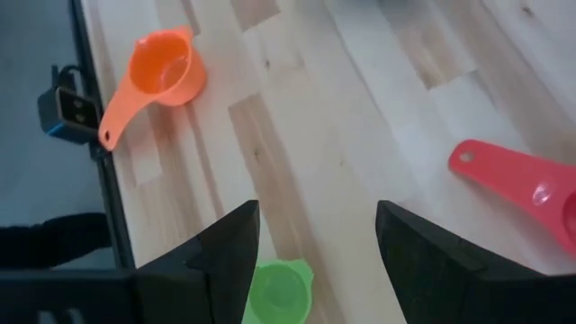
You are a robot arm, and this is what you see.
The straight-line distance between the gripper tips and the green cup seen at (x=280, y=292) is 14.5 cm.
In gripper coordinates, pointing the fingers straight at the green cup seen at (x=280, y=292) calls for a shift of 2.0 cm to the left and 11.9 cm down.
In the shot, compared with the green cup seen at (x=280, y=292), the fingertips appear higher.
